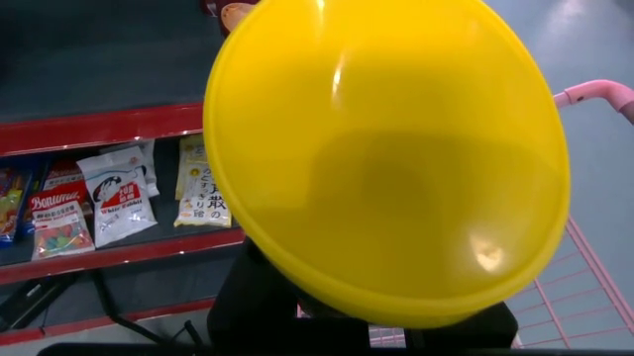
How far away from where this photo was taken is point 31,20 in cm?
49.7

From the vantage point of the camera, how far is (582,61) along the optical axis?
2.00 m

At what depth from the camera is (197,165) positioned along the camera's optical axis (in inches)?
32.43

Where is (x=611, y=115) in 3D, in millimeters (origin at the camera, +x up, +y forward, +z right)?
(370, 1759, 1613)

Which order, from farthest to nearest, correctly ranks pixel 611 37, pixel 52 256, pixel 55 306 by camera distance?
1. pixel 611 37
2. pixel 55 306
3. pixel 52 256

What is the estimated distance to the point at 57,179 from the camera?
2.629 ft

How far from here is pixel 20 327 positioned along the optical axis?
102.8 cm

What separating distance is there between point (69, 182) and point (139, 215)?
0.20 meters

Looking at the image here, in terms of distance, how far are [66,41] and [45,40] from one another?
0.102 ft

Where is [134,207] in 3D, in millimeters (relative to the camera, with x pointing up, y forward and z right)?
(-58, 762, -425)

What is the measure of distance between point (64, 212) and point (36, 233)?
7.6 centimetres

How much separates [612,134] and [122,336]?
2413mm

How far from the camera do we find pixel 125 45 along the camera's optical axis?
0.47 m

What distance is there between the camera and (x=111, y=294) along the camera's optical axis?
42.67 inches

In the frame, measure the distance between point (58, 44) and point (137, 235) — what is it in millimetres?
439

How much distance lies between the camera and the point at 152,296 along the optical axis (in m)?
1.08

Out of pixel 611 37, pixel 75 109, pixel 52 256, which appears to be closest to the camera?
pixel 75 109

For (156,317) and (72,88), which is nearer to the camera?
(72,88)

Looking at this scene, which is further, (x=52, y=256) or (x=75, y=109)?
(x=52, y=256)

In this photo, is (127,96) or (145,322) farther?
(145,322)

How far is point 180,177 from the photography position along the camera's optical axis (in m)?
0.82

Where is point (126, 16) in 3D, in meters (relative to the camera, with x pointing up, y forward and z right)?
(0.265, 0.512, -0.300)

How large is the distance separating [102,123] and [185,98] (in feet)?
0.35
